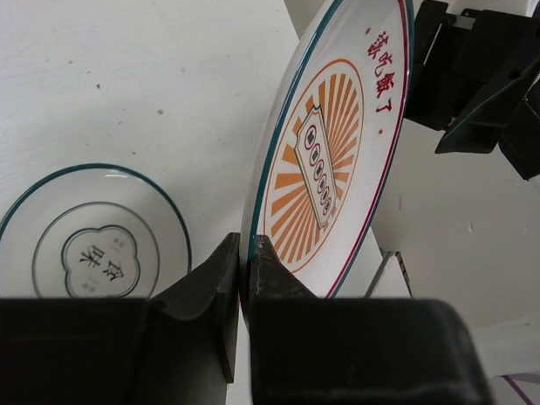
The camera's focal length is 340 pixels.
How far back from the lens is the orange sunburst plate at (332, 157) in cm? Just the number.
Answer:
20.7
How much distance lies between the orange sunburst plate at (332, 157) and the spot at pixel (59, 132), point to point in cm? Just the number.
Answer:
26.1
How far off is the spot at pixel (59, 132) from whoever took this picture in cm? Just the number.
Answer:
31.3
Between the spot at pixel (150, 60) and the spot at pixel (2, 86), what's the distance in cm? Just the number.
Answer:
16.2
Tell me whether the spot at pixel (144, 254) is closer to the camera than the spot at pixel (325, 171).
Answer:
No.
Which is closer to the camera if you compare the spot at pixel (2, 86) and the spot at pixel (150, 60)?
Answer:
spot at pixel (2, 86)
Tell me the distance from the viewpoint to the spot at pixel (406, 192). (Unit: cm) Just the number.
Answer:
77.9
